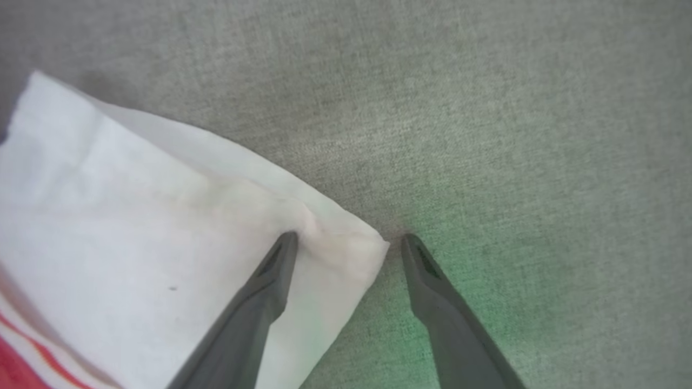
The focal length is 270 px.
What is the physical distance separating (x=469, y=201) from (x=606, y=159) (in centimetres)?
5.8

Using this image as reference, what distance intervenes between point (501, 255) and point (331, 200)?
66 mm

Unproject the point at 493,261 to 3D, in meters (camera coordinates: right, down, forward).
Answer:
(0.055, 0.025, 0.098)

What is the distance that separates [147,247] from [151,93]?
5.5cm

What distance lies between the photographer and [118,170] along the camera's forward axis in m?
0.089

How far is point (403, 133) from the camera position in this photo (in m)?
0.096

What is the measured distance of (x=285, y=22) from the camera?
0.095 meters

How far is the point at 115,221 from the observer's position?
0.092 m

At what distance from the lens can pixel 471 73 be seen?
3.82 inches

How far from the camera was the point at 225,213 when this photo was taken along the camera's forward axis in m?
0.092

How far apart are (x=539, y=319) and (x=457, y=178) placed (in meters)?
0.063

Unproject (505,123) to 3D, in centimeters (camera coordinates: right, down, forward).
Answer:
(5.9, -2.6, 9.7)

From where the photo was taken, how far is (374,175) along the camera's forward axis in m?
0.096

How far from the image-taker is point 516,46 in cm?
9.8

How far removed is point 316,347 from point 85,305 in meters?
0.084

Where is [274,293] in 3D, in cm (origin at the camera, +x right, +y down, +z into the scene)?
(-2.0, 2.8, 7.5)

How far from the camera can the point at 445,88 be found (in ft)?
0.317
